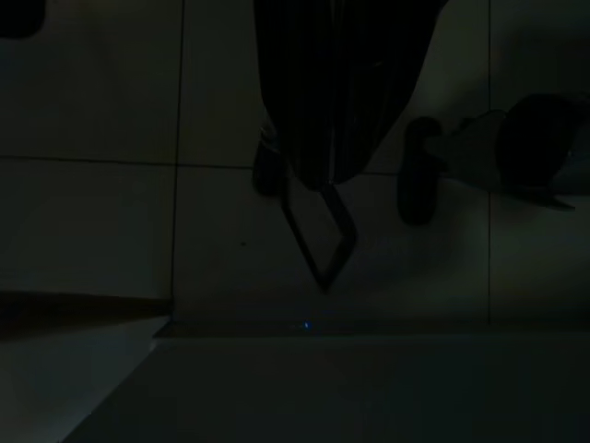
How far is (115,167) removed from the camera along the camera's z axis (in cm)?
65.7

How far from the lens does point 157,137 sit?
26.00 inches

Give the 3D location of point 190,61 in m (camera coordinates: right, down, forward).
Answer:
(-0.190, -0.301, 0.662)

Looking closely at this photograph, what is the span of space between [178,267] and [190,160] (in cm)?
19.6

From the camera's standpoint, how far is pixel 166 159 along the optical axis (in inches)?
26.06

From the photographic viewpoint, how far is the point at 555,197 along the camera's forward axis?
39.8 centimetres

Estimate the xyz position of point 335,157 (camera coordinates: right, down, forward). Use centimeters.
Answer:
(1.0, -1.7, 8.9)

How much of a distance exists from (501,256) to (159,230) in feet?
2.170

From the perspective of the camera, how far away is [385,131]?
8.4cm

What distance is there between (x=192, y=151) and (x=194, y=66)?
15.4 cm

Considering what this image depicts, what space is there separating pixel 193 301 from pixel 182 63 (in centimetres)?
43.3

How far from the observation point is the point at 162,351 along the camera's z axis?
49.6 centimetres

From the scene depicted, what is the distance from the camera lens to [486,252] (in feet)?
2.357

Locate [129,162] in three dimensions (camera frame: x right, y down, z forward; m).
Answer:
(-0.298, -0.116, 0.659)

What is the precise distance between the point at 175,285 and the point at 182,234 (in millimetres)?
94

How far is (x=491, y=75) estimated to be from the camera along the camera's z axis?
2.314 feet

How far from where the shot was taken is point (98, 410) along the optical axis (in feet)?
1.142

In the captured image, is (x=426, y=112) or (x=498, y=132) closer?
(x=498, y=132)

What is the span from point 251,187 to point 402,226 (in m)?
0.294
